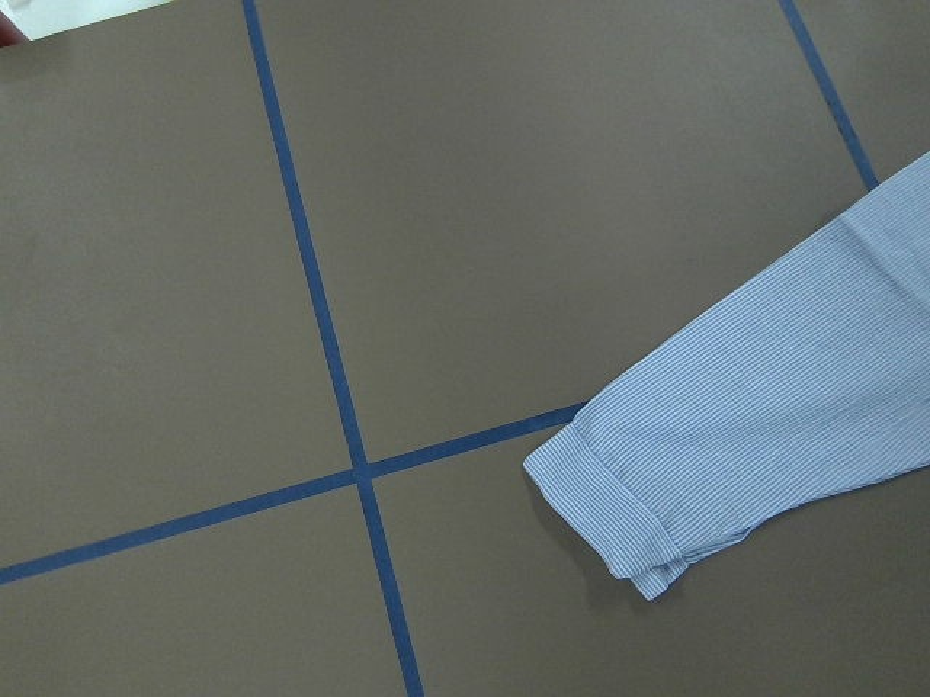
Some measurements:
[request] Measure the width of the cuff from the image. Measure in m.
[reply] 0.043 meters
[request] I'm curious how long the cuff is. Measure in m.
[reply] 0.114 meters
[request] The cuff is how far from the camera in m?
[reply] 0.432 meters
